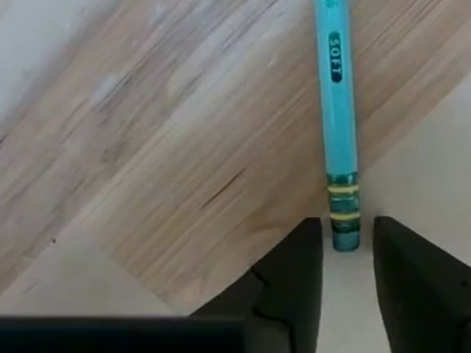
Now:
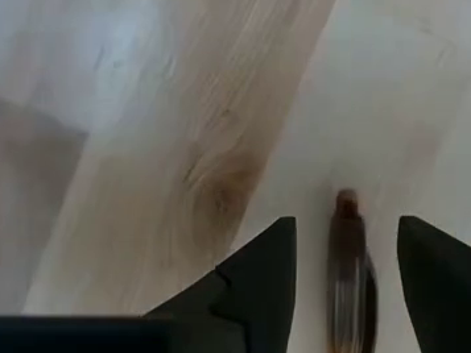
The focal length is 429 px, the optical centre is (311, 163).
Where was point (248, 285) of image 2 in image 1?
on the gripper
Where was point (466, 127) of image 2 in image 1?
out of view
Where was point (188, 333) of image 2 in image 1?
on the gripper
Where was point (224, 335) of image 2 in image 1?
on the gripper
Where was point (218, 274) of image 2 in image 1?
on the gripper
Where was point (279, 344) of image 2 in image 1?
on the gripper
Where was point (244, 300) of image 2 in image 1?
on the gripper
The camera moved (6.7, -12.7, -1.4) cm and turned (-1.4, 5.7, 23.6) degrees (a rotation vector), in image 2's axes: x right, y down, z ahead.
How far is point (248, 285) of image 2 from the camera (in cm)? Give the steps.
In image 1: it moves with the camera, so can't triangulate
Estimated depth: about 6.9 cm
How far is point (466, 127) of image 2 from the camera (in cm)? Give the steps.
In image 1: out of view, so can't triangulate
Estimated depth: about 12.5 cm
